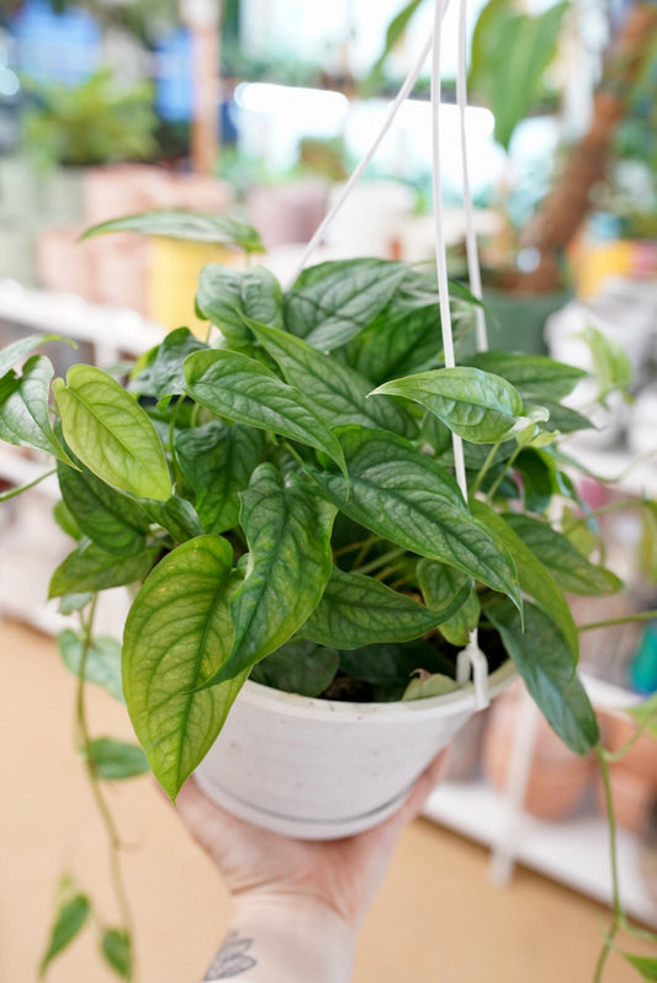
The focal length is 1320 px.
**I'd like the real length of the white ceramic pot seen at x=327, y=756, please.**
approximately 177 millimeters

**In this picture, how far from the camera is the plant stem seen at x=94, y=779?**
approximately 818 millimeters

**How far from the camera would you say the white ceramic pot seen at x=327, y=756 is?**
approximately 686 millimeters

